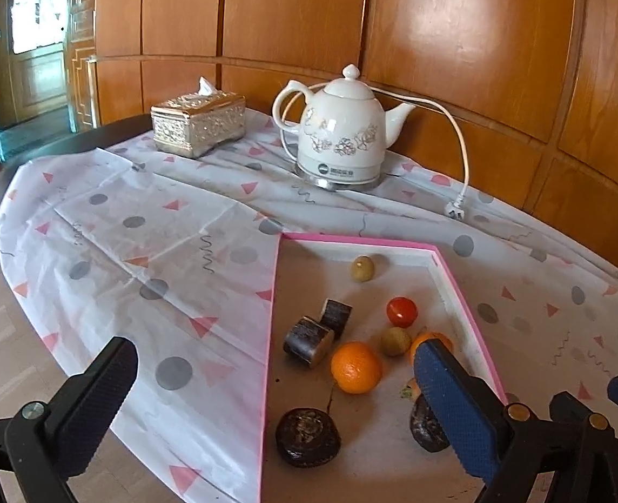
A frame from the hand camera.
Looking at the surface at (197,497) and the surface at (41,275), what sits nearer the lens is the surface at (197,497).
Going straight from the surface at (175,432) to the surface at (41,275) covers 25.8 cm.
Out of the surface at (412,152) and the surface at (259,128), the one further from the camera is the surface at (259,128).
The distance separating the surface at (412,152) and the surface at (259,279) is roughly 42.4 cm.
